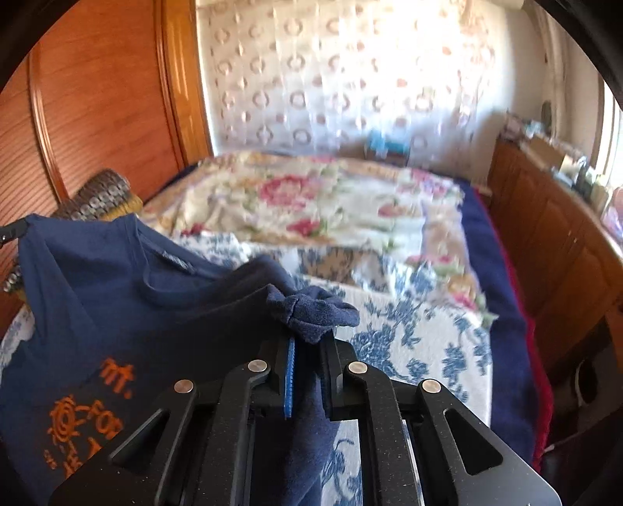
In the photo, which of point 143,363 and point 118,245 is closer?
point 143,363

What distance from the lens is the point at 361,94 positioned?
1408mm

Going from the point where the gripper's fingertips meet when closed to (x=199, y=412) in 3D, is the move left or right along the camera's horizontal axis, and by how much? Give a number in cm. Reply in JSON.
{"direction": "left", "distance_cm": 3.5}

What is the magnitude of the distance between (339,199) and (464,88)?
1.375m

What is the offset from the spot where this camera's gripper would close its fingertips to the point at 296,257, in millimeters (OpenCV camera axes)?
(-24, -39, 457)

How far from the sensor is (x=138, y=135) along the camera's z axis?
801mm

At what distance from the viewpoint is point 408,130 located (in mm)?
1468

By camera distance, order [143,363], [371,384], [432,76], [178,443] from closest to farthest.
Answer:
[178,443] < [371,384] < [143,363] < [432,76]

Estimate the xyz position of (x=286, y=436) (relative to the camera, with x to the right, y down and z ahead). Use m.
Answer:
(-0.011, 0.104, 0.111)

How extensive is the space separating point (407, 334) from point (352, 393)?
0.442 ft

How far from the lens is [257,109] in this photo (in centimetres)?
168.0

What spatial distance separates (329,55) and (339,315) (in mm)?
1871

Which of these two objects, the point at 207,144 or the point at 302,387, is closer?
the point at 302,387

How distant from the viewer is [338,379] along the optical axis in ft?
0.237

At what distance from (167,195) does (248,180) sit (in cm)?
38.5

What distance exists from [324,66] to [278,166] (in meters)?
0.980

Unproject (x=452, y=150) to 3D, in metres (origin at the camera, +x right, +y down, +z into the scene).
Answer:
(1.104, -0.805, 1.423)

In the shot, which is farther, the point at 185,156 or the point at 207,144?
the point at 207,144

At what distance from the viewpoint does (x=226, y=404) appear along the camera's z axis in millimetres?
57

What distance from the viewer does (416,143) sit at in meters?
1.501

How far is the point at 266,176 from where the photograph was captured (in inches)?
42.17

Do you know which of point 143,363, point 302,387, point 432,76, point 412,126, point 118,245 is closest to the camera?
point 302,387

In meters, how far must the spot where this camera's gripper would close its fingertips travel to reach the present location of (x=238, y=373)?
0.062

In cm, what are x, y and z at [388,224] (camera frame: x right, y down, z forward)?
(27.3, -10.9, 75.5)

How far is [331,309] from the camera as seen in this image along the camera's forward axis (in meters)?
0.098

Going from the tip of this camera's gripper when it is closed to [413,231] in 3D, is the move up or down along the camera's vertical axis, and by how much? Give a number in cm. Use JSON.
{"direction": "up", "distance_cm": 12.3}
